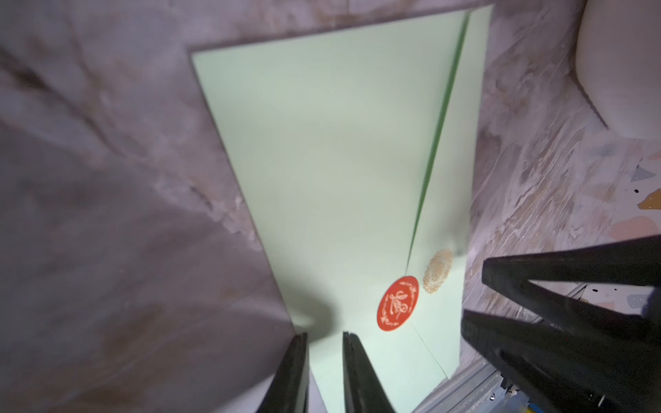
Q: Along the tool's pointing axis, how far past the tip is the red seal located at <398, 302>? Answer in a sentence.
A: Measured along the approach axis, the fingertips are short of the red seal located at <398, 302> by 2.9 centimeters.
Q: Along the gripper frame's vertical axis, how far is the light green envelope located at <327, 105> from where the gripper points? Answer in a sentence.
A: In the tool frame, the vertical correction needed to align with the light green envelope located at <327, 105> is 8.4 centimeters up.
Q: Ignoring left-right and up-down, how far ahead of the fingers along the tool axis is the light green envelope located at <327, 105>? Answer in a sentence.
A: The light green envelope located at <327, 105> lies ahead of the gripper tips, along the gripper axis, by 1.5 centimeters.
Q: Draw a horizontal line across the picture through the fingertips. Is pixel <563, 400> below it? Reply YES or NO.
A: YES.
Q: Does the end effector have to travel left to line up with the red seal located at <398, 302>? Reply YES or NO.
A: NO
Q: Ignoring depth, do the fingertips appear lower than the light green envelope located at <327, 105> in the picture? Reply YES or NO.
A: YES.
